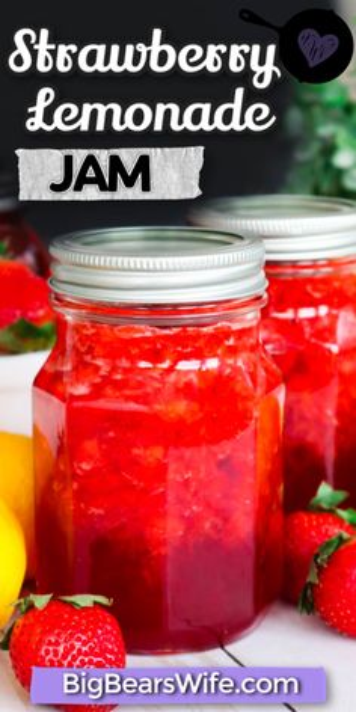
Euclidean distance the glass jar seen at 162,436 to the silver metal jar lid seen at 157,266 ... 55 mm
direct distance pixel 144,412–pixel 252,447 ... 43 mm
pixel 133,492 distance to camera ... 658 mm
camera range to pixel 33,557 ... 719 mm
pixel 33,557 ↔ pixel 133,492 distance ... 76 mm
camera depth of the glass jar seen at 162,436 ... 652 mm
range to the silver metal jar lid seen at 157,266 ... 642 mm
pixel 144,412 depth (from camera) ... 650 mm
